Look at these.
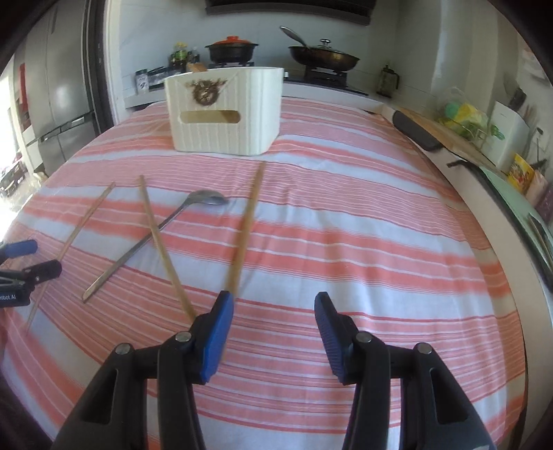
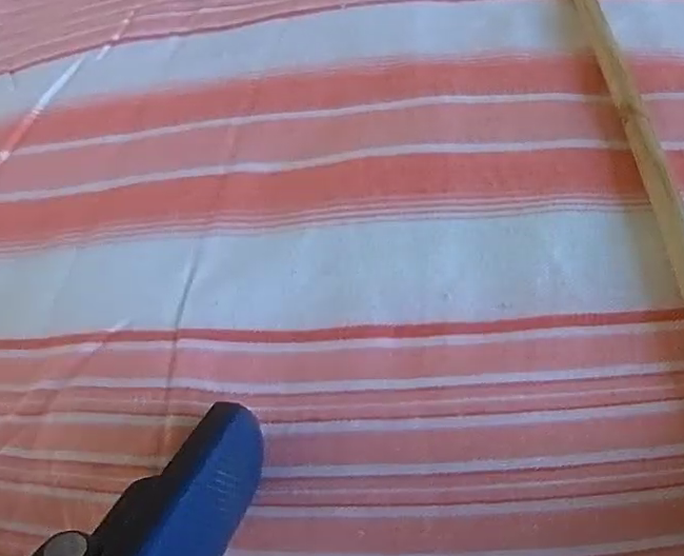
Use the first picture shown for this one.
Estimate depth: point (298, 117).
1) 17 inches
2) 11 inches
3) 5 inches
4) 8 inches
1
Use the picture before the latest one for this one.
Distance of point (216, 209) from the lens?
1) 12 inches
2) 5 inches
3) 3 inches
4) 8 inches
4
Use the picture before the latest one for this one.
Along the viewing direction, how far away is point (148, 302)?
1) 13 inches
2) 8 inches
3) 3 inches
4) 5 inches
4
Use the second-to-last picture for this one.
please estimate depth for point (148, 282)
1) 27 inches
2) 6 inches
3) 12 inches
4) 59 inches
2
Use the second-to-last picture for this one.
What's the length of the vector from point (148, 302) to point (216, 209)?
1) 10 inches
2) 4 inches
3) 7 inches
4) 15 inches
2
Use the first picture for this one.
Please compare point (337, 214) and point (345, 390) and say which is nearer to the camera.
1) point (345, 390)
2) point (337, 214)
1
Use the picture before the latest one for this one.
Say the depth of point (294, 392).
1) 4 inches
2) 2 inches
1
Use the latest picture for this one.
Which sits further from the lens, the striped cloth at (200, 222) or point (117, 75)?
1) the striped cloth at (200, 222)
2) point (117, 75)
2
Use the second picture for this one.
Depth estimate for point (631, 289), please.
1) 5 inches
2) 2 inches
1
